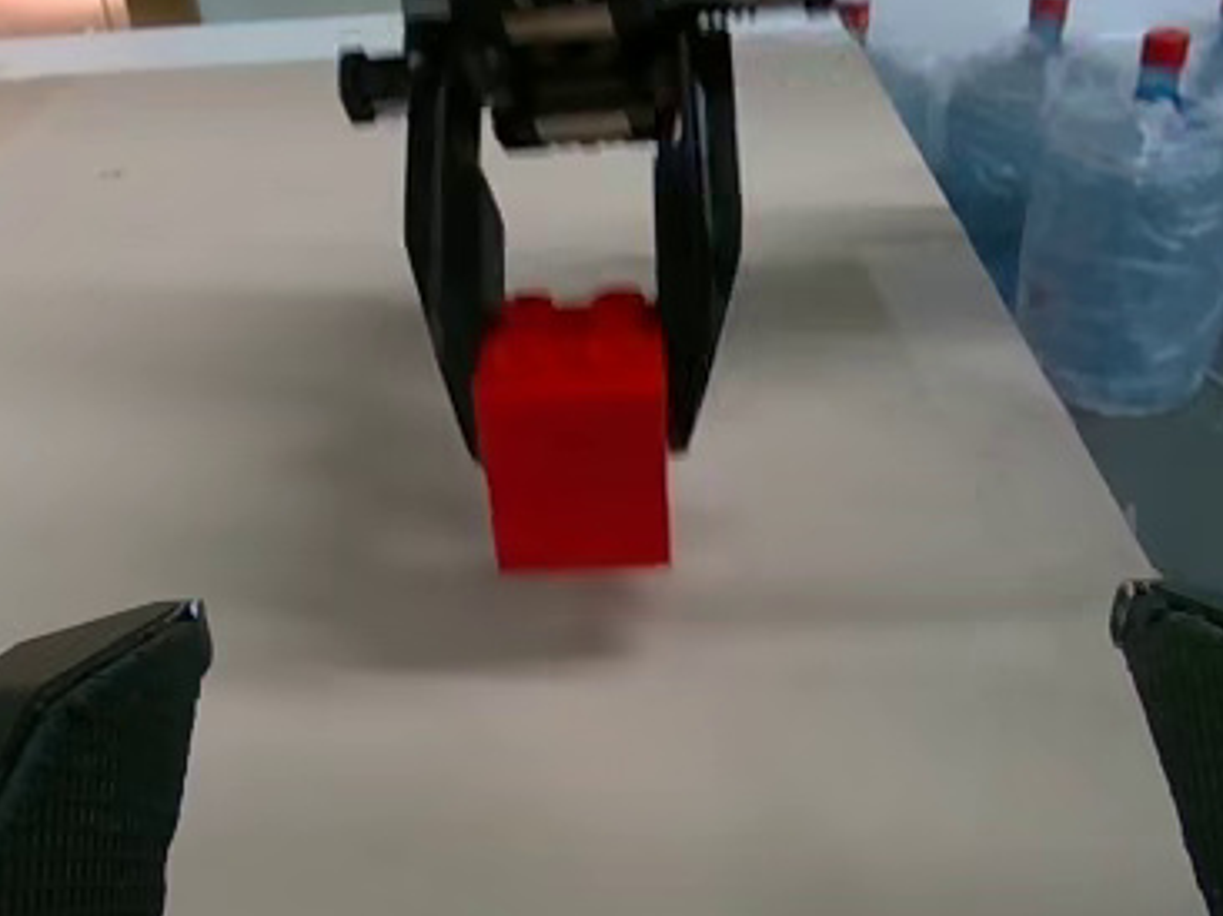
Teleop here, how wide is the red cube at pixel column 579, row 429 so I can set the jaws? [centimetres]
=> The red cube at pixel column 579, row 429: about 3.2 cm.
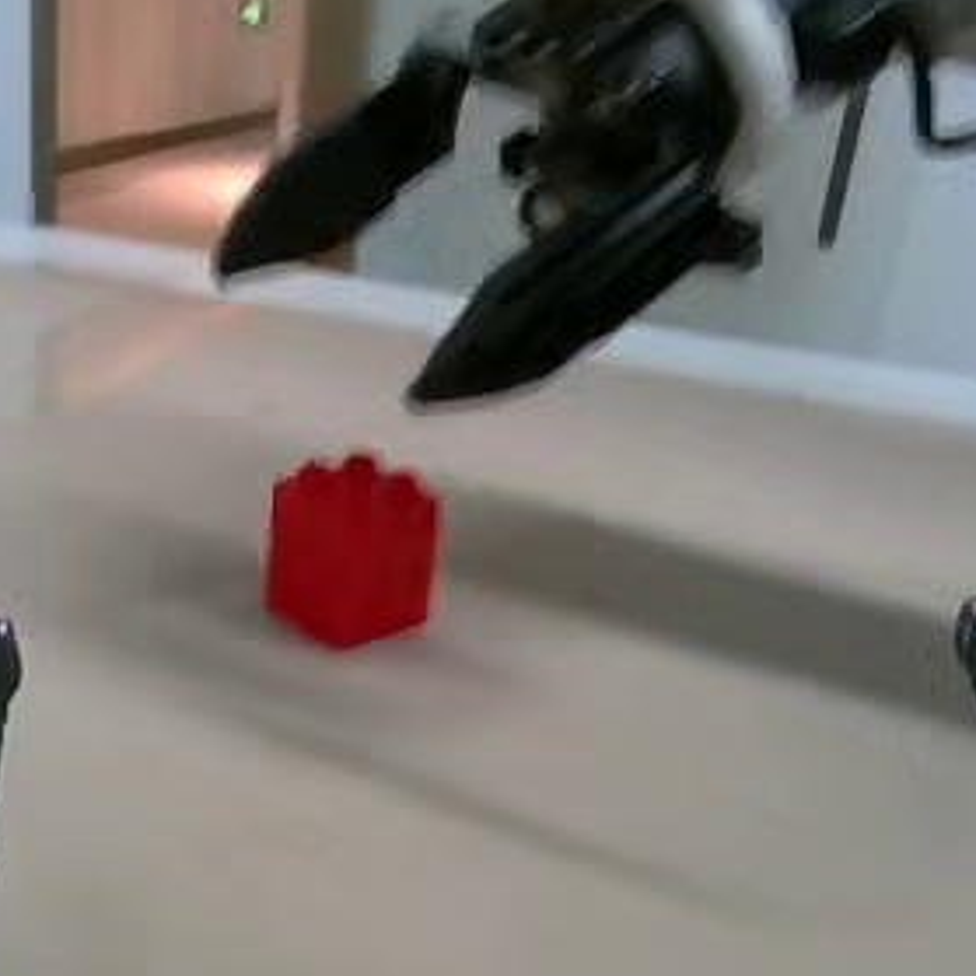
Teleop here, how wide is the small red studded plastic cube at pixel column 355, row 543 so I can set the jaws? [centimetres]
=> The small red studded plastic cube at pixel column 355, row 543: about 4.2 cm.
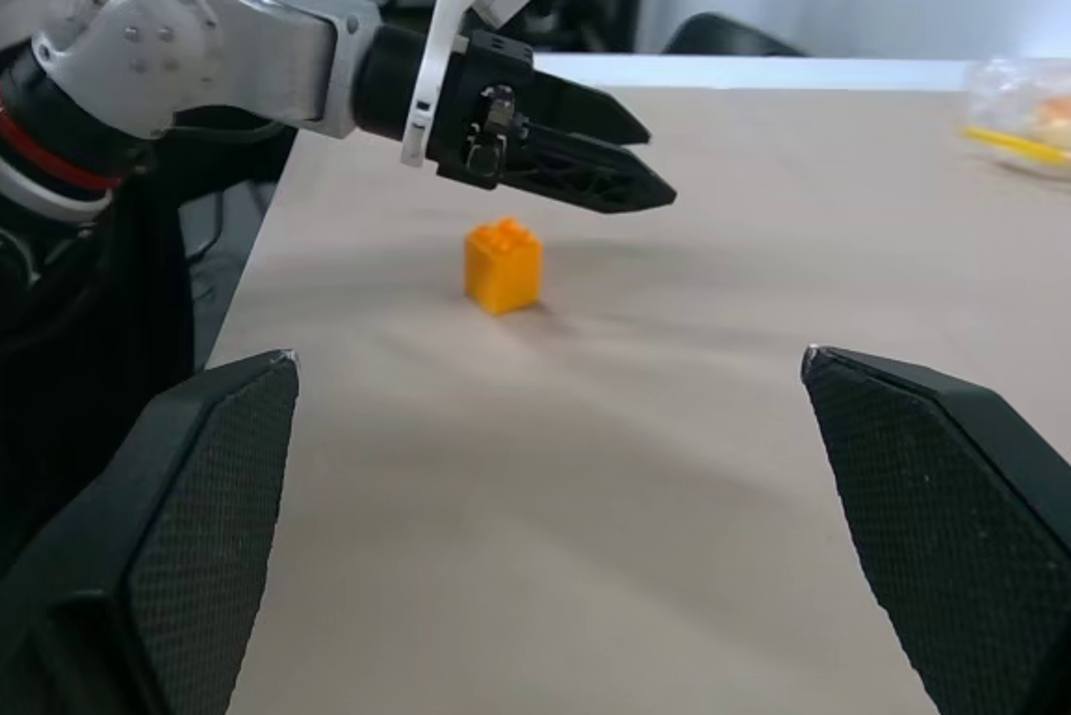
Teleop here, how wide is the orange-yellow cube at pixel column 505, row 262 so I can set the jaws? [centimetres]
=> The orange-yellow cube at pixel column 505, row 262: about 4.0 cm.
